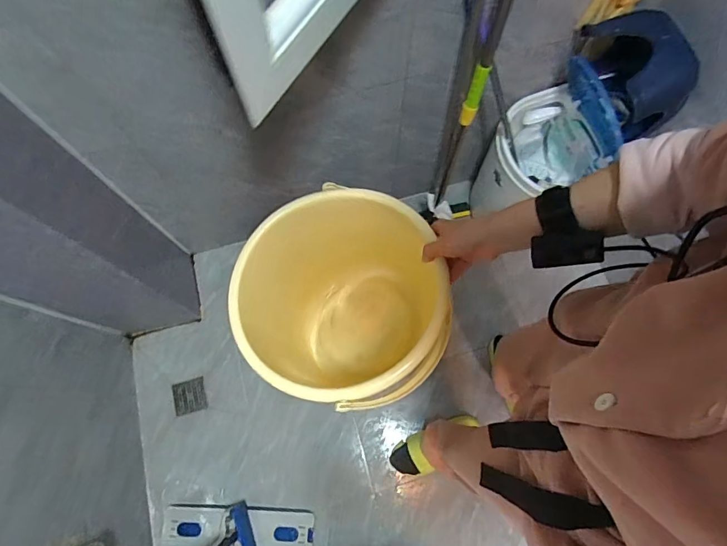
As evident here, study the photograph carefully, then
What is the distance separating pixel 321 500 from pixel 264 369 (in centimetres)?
86.9

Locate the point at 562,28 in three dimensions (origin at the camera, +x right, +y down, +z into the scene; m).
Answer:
(0.467, -0.573, 1.019)

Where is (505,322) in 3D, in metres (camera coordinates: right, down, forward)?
(0.494, 0.173, 1.505)

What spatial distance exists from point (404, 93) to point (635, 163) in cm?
71.7

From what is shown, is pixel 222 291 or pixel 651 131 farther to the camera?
pixel 222 291

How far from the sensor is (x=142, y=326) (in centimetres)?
136.1

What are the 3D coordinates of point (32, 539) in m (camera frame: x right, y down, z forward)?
(-0.675, 0.541, 0.883)

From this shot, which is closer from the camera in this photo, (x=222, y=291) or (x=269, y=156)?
(x=269, y=156)

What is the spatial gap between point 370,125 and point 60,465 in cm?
111.3

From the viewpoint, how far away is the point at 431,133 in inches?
48.69

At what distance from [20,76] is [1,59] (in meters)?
0.032

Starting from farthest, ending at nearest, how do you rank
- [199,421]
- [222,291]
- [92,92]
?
[222,291]
[199,421]
[92,92]

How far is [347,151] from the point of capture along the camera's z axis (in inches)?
47.09

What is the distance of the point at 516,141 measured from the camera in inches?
53.31

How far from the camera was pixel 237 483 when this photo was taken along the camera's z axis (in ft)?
4.225

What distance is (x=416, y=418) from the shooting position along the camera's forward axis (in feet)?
4.432

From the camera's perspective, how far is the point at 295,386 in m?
0.569

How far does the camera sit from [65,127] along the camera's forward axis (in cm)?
80.9

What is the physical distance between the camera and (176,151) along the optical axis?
100.2cm

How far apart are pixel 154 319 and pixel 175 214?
348 mm

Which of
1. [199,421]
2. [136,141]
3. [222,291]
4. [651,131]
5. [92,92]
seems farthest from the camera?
[222,291]

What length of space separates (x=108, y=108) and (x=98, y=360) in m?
0.762

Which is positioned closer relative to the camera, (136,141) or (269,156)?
(136,141)
